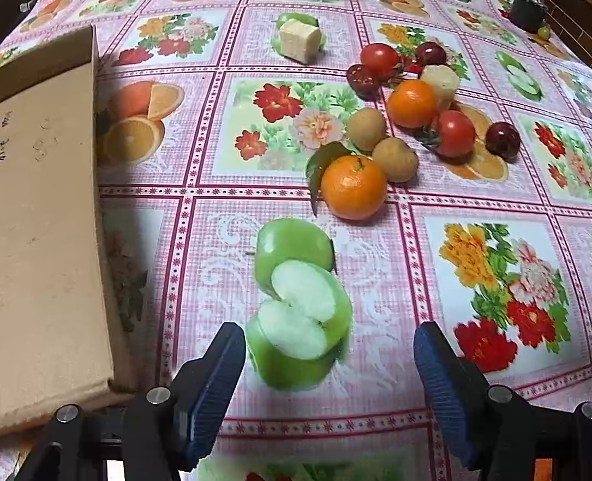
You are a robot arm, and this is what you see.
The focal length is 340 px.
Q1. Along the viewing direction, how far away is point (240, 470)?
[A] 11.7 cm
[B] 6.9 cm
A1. [A]

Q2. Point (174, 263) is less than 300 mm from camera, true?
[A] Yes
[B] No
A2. [A]

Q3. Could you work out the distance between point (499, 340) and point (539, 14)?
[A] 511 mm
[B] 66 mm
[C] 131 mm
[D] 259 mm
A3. [A]

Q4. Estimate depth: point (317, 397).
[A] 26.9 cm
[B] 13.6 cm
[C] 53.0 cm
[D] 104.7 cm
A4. [B]

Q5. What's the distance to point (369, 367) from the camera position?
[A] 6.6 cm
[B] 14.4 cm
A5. [B]

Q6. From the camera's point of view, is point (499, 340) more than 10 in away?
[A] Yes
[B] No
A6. [B]

